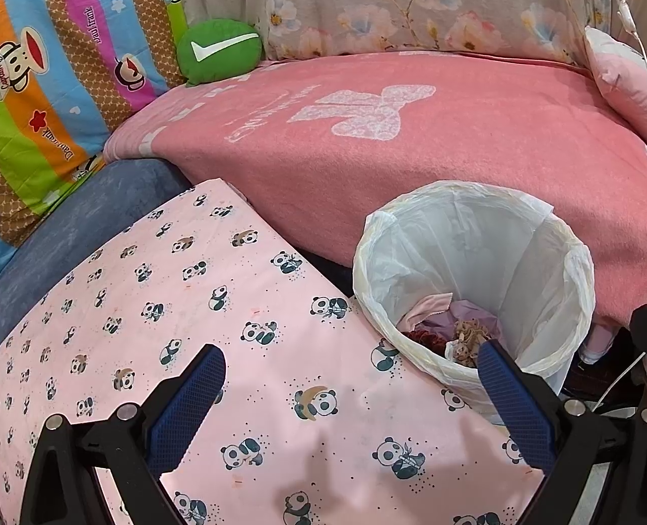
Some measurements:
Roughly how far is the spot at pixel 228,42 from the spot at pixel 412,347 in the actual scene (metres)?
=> 1.248 metres
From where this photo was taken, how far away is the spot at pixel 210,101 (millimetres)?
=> 758 millimetres
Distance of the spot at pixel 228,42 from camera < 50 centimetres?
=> no
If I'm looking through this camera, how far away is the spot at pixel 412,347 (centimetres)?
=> 22.0 centimetres
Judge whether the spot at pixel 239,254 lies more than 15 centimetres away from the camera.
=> yes
